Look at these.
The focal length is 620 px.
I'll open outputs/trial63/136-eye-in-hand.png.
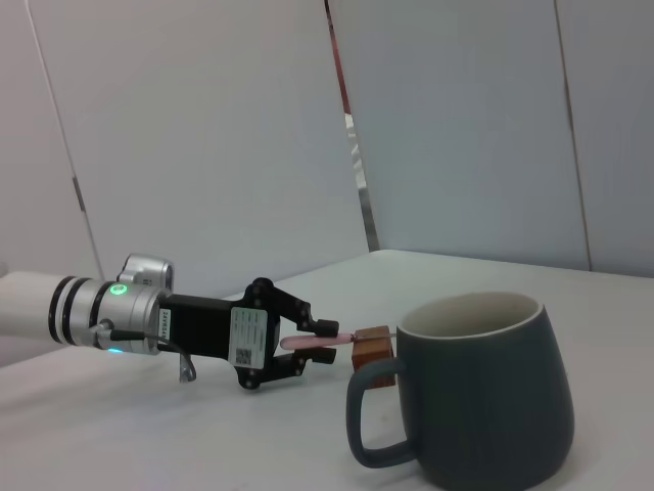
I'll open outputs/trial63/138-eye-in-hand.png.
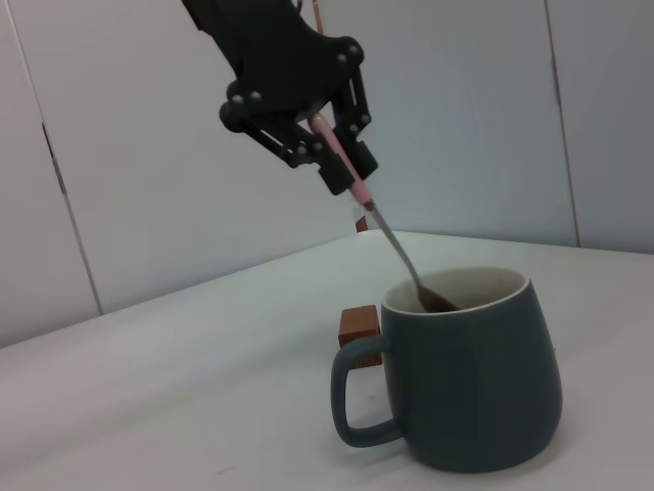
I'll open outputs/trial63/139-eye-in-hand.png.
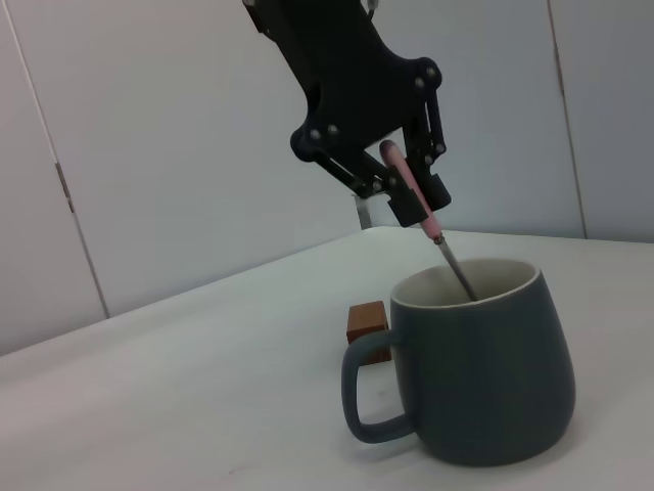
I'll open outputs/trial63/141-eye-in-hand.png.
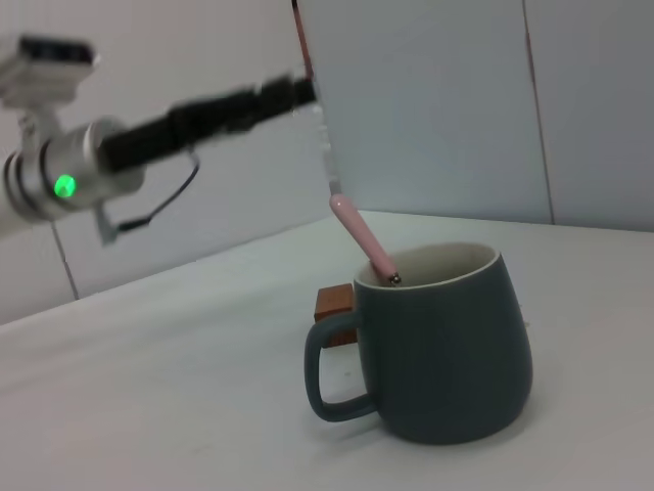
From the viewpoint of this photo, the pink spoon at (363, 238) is 14.2 inches away.
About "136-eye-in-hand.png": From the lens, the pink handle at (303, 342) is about 20.1 inches away.
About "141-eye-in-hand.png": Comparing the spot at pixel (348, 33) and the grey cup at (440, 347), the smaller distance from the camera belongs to the grey cup at (440, 347).
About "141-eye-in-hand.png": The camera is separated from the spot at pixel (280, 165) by 37.3 inches.
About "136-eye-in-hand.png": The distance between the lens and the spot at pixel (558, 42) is 25.1 inches.
